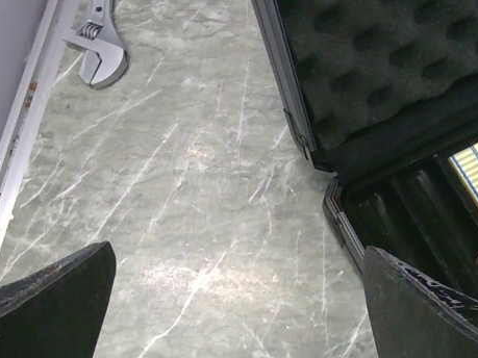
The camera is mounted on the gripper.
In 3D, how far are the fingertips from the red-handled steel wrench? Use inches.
15.0 inches
